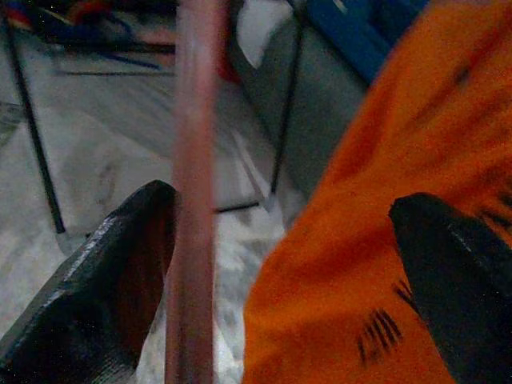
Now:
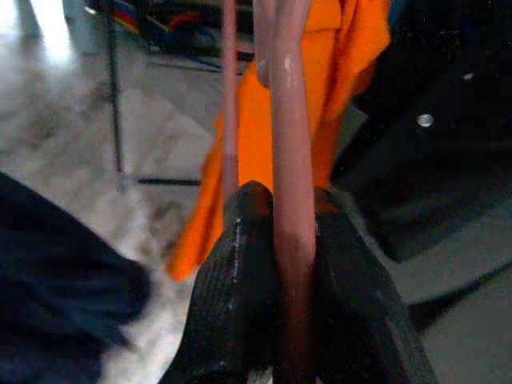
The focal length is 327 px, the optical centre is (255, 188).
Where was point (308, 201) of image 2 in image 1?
moved
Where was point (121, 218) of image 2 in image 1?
hidden
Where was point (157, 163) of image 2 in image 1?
[101, 204]
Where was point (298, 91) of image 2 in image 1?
moved
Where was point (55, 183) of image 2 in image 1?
out of view
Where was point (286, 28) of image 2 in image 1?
moved
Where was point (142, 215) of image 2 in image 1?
hidden
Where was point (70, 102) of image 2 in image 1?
out of view
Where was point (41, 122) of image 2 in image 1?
out of view
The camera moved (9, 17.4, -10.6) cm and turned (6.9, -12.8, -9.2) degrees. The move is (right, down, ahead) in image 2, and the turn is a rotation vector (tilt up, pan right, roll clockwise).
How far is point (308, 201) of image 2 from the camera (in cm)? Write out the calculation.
Same point in image 1: it moved, so can't triangulate
Estimated depth ~ 6.5 cm
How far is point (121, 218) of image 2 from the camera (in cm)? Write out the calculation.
Same point in image 1: hidden, so can't triangulate
Estimated depth ~ 85.8 cm
